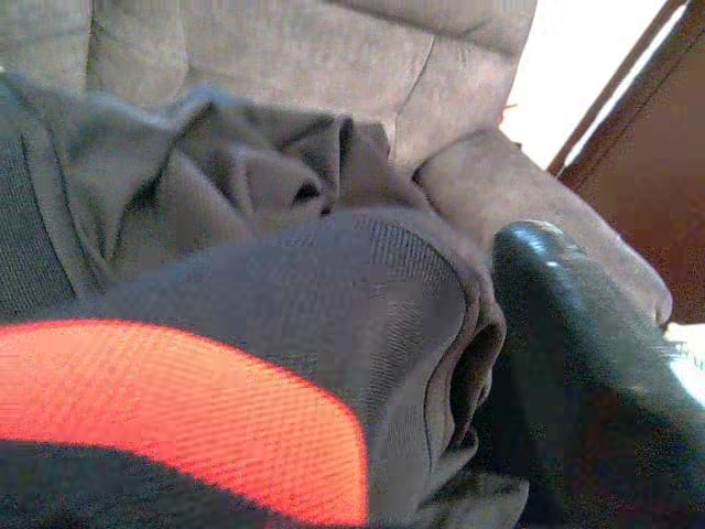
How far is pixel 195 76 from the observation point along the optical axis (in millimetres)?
745

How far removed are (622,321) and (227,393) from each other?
57 millimetres

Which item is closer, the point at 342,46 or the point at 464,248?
the point at 464,248

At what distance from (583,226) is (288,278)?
34.68 inches

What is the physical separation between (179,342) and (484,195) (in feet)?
2.915

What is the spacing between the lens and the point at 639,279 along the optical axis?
2.512 feet

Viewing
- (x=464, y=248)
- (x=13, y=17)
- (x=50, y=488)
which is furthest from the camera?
(x=13, y=17)

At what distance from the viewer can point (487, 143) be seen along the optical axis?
100.6cm

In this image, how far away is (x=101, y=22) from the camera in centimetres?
68.8

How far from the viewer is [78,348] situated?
2.51 inches

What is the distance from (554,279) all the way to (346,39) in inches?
33.77

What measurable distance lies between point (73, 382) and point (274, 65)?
0.811 meters

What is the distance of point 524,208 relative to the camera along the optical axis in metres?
0.853

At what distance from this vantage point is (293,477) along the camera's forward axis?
57 millimetres

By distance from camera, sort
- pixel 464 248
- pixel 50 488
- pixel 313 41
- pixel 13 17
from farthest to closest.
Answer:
pixel 313 41
pixel 13 17
pixel 464 248
pixel 50 488

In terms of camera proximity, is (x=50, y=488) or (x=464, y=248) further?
(x=464, y=248)

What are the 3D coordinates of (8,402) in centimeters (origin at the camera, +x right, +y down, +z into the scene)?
(-4.6, 1.9, 5.9)

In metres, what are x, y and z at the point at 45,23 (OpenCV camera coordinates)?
(-0.456, -0.347, 0.654)

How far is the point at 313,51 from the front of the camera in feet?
2.630

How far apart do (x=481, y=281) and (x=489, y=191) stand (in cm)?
84.5

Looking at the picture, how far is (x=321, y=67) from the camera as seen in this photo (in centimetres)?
81.6

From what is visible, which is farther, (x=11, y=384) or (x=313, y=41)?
(x=313, y=41)

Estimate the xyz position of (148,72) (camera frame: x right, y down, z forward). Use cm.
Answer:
(-33.5, -30.3, 71.6)
